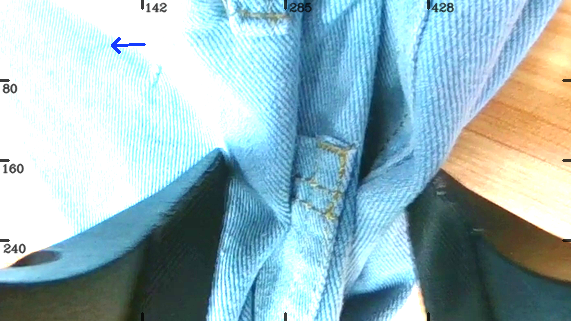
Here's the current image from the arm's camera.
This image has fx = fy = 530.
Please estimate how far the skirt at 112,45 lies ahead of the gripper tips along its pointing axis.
1.2 in
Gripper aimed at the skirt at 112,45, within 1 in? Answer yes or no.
No
